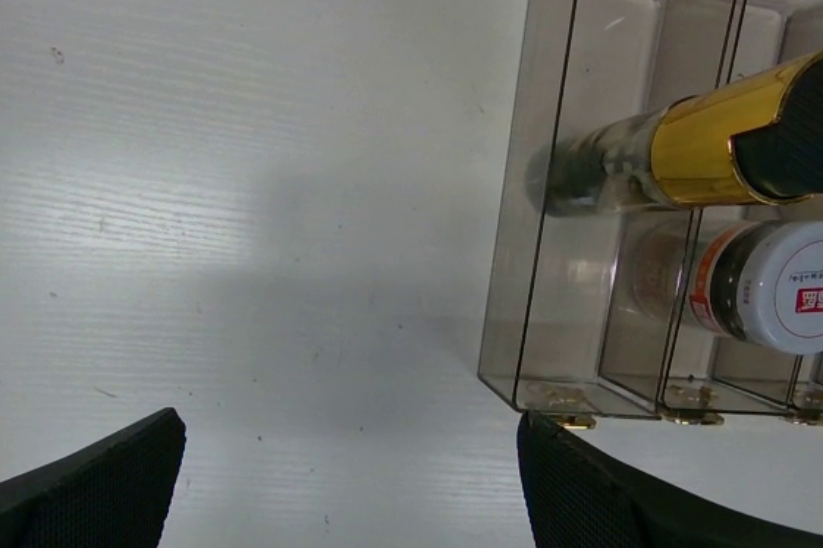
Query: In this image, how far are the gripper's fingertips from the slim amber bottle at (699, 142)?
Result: Looks like 5.9 inches.
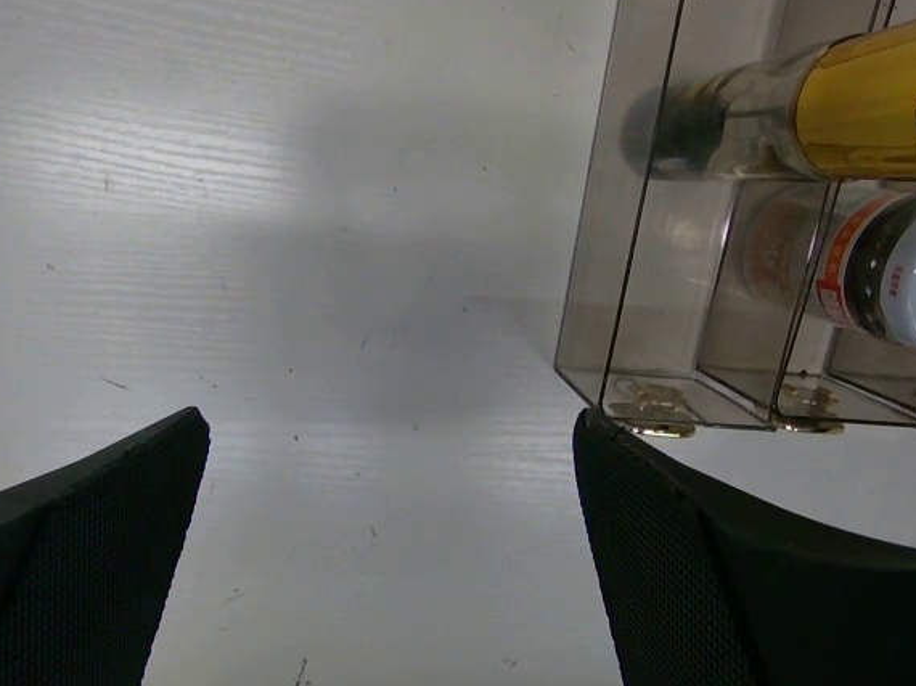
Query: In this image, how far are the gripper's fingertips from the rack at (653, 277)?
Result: Looks like 8.4 inches.
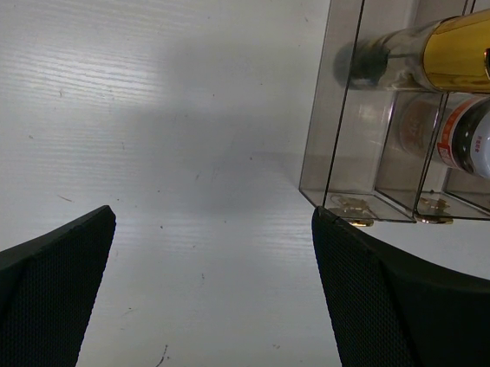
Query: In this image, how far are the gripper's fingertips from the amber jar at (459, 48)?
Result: Looks like 5.7 inches.
